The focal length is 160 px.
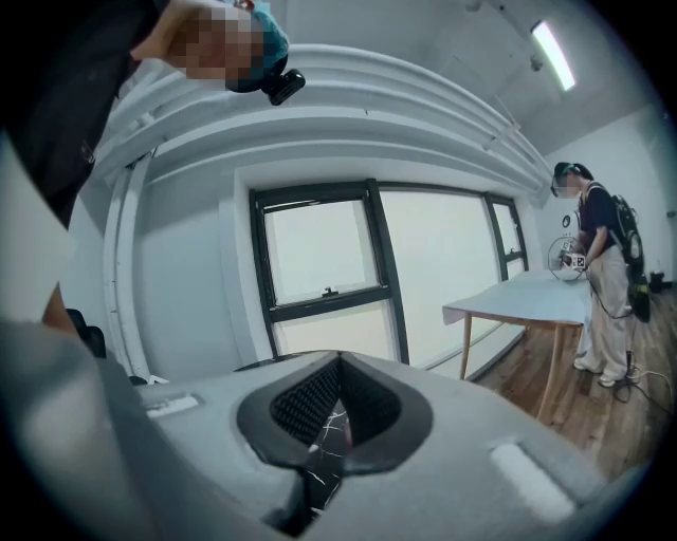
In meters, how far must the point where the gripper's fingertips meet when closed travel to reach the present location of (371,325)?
1.159

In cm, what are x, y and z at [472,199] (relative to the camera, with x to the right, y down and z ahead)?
(163.5, -90.8, 154.3)

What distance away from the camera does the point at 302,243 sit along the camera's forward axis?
1136 millimetres

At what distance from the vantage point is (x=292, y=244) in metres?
1.122

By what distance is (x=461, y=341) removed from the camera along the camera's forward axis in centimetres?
137.7

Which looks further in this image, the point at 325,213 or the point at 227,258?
the point at 325,213

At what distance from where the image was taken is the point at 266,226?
1069mm

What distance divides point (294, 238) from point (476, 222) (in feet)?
6.665

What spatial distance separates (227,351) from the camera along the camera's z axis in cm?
66.2

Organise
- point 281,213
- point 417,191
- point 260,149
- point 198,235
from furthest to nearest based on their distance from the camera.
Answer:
point 417,191 > point 281,213 > point 260,149 > point 198,235

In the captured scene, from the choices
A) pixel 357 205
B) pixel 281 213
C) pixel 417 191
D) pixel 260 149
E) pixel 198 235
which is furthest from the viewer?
pixel 417 191

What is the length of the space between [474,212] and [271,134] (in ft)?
7.206

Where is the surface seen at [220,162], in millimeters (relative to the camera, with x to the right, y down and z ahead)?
(-743, -680, 727)

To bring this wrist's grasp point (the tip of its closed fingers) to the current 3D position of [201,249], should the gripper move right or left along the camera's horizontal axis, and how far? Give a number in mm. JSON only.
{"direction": "left", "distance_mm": 729}

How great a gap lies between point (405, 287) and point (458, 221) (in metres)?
1.022

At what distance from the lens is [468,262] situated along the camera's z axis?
4.692 feet

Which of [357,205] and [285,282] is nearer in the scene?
[285,282]

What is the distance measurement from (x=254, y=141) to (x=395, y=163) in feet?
3.163

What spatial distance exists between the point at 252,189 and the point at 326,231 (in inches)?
24.91

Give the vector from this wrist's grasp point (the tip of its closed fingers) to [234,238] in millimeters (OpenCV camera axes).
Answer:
(-534, -225, 607)

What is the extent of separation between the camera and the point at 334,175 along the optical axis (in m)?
1.060

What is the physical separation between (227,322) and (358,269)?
916 mm

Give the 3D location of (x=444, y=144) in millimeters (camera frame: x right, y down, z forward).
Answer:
(926, -1140, 1036)

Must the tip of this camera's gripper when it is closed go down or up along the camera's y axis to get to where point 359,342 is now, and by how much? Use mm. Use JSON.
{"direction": "down", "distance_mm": 490}

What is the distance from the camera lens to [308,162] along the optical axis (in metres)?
0.852

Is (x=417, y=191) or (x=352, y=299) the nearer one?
(x=352, y=299)

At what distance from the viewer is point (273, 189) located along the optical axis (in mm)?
1047
